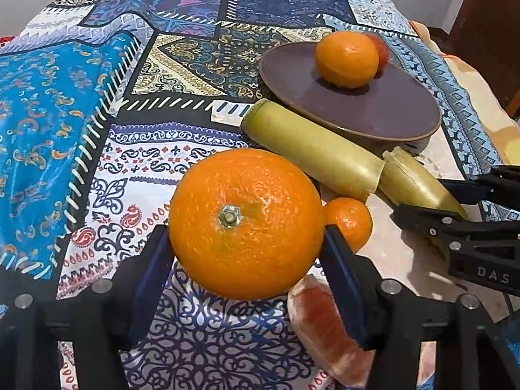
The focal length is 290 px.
Prompt: Drag the small orange at [349, 214] horizontally toward the nearest side edge of the frame. Which of its sides is at the front, left or right?
Response: Right

Prompt: If someone blew on the small orange at [349, 214] from the side facing the middle of the photo, which way would it drift in the image, left or right?
Response: Right

Prompt: Suppose the picture is shown in a mirror. Does the patchwork cloth at [61, 151] then appear on the right?
Response: Yes

Prompt: Right or left: which direction should I push the patchwork cloth at [61, 151] to close its gap with the photo's centre line?
Response: Right

